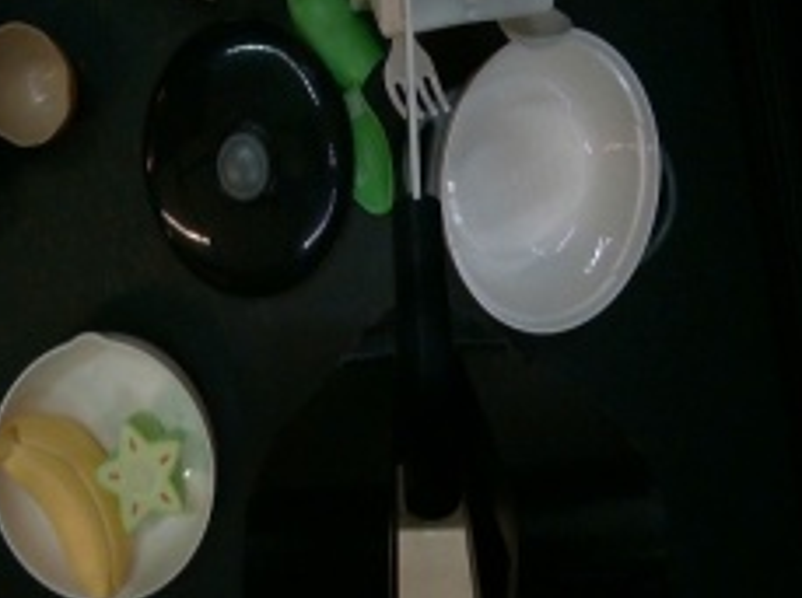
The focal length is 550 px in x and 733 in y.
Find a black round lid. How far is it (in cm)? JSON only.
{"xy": [246, 148], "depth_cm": 27.2}
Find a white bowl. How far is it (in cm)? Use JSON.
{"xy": [548, 173], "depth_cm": 32.2}
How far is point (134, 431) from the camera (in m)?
0.29
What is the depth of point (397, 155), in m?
0.31
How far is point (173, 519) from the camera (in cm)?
31.0
